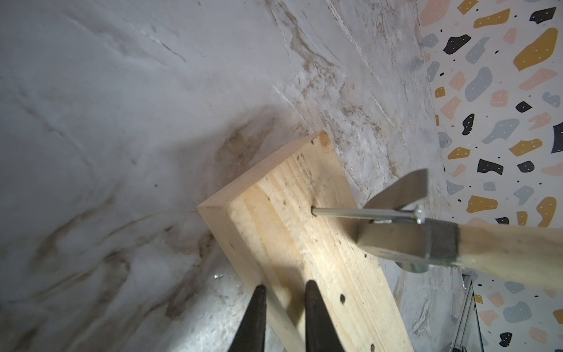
(1) how much the gripper must go left-right, up-down and front-back for touching the block at (284, 247)? Answer in cm.
Solution: Move the gripper 0.3 cm right, 2.3 cm up and 0.5 cm forward.
